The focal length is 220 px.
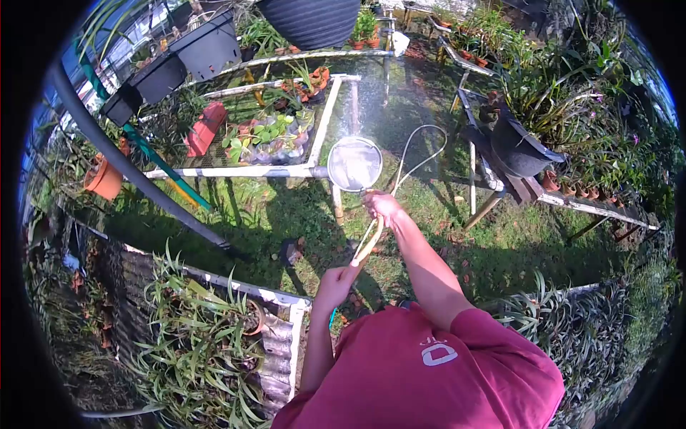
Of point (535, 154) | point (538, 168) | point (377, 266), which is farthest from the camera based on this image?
point (377, 266)

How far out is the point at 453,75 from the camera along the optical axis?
93.13 inches

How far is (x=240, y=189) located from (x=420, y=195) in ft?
5.094

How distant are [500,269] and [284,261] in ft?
5.390

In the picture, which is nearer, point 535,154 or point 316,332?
point 316,332

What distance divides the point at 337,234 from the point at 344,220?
0.116 meters

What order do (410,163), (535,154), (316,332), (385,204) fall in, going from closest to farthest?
(316,332)
(385,204)
(535,154)
(410,163)

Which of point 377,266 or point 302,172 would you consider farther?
point 377,266

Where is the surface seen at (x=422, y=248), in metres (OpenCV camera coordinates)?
(0.147, 0.063, 0.467)

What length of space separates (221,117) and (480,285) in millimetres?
2326

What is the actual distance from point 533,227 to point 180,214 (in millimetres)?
2536

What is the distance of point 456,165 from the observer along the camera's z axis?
1.778 metres

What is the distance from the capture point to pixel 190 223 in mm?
825

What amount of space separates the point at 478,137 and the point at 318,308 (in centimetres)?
124.9

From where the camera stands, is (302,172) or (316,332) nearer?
(316,332)

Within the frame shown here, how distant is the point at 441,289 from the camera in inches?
15.67

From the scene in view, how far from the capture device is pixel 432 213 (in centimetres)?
163.0

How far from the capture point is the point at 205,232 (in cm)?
95.7

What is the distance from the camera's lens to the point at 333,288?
44.2 centimetres

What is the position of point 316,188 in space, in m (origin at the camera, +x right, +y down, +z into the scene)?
(-0.310, -0.246, 1.714)

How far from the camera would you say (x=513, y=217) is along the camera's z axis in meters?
1.582

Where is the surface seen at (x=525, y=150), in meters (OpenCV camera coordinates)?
(0.753, -0.310, 0.728)

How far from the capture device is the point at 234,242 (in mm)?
1563
